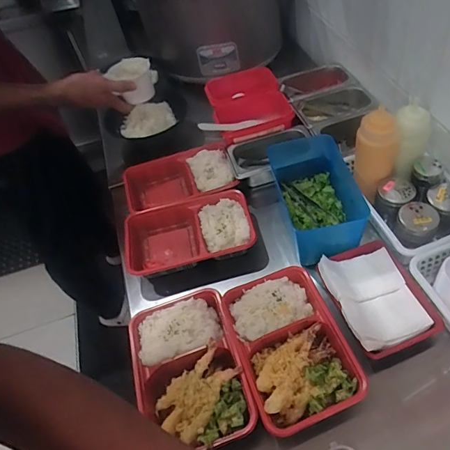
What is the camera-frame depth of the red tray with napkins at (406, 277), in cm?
60.6
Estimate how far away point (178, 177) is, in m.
0.785
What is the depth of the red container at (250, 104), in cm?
86.8
